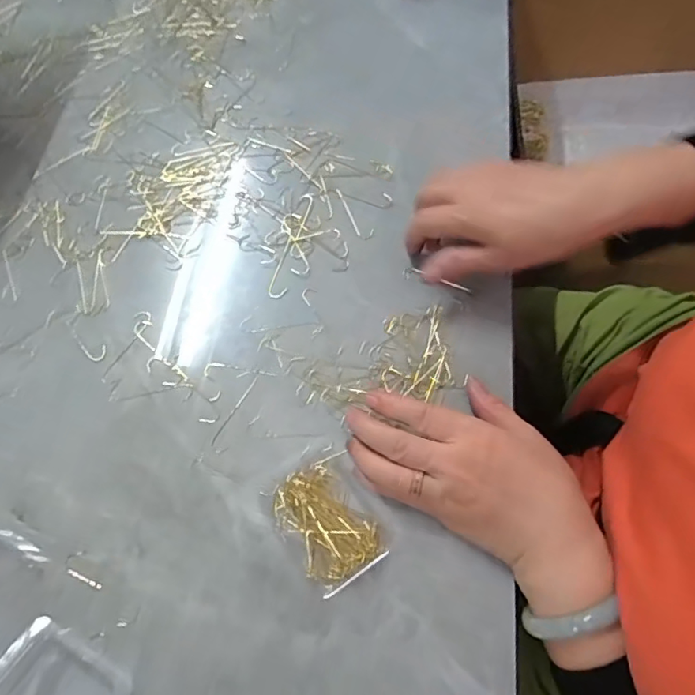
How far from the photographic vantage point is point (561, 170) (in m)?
0.365

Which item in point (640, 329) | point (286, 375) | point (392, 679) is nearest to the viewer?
point (392, 679)

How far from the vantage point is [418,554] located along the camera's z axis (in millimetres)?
339

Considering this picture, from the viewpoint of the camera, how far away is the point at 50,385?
403 millimetres

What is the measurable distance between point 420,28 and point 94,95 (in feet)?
1.128

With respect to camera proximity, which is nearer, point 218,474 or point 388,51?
point 218,474

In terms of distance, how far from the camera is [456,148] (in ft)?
1.622

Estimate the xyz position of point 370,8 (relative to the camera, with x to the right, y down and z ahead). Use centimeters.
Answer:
(2.6, -38.0, 59.8)

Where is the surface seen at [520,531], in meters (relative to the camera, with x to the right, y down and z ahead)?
(0.100, 0.107, 0.310)

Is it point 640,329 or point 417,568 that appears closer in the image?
point 417,568

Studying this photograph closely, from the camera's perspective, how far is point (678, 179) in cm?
34.0

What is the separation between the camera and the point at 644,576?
0.893 feet

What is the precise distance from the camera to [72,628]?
0.332 metres

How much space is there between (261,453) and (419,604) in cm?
14.2

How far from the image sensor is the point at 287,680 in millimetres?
318

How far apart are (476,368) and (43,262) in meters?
0.368

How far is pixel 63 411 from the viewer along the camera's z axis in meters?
0.393

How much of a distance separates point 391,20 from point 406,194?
251 millimetres

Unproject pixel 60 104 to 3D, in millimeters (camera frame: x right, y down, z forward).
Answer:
(-289, -245, 538)

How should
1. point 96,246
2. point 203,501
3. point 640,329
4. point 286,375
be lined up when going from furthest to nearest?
point 640,329, point 96,246, point 286,375, point 203,501

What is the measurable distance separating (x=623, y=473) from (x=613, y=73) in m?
0.749

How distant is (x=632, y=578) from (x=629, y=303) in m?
0.361

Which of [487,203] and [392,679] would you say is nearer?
[392,679]
